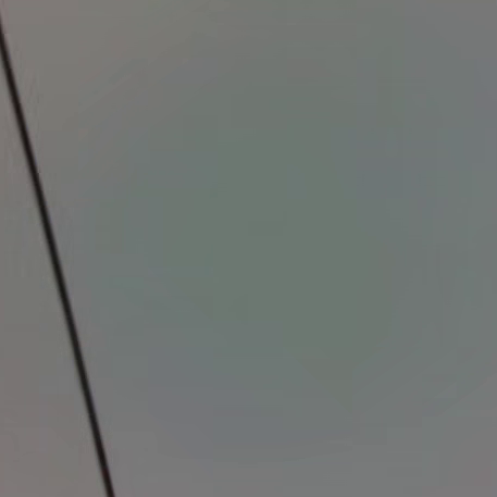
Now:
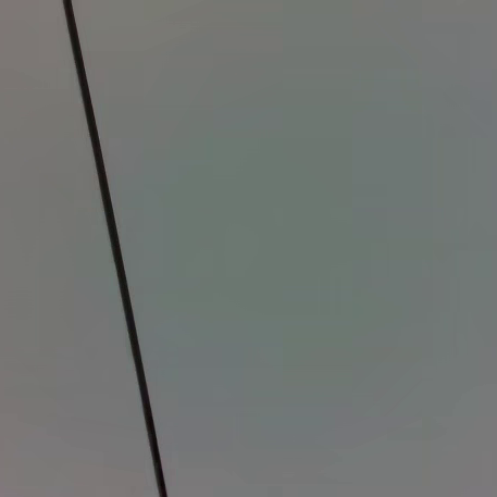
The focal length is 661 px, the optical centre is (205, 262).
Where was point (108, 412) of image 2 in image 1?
[60, 445]
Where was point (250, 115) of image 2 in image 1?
[191, 147]
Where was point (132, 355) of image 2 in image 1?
[82, 386]
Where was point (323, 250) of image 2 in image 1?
[268, 275]
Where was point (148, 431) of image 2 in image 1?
[101, 462]
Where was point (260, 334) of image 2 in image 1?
[209, 360]
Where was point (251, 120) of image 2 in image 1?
[192, 151]
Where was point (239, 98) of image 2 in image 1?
[180, 130]
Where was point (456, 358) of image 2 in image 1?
[401, 376]
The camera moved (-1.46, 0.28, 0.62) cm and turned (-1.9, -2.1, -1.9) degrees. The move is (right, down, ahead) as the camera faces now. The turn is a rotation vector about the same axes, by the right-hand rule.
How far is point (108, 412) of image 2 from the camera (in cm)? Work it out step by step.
Match in image 1: (60, 445)
Lens distortion: small
Without the rotation = (60, 445) rotated by (1.9, 2.1, 1.9) degrees = (81, 416)
Parallax in x = 81 − 108 = -27 px
Pixels from centre = 81 − 205 = -124 px
Depth = (focal length × move right − pixels from centre × move ahead) ÷ parallax = (661 × (-1.46) − (-124) × 0.62) ÷ (-27) = (-965.06 − (-76.88)) ÷ (-27) = -888.18 ÷ (-27) = 32.9 cm
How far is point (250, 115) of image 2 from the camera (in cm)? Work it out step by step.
Match in image 1: (191, 147)
Lens distortion: small
Without the rotation = (191, 147) rotated by (1.9, 2.1, 1.9) degrees = (219, 124)
Parallax in x = 219 − 250 = -31 px
Pixels from centre = 219 − 205 = 14 px
Depth = (focal length × move right − pixels from centre × move ahead) ÷ parallax = (661 × (-1.46) − 14 × 0.62) ÷ (-31) = (-965.06 − 8.68) ÷ (-31) = -973.74 ÷ (-31) = 31.4 cm
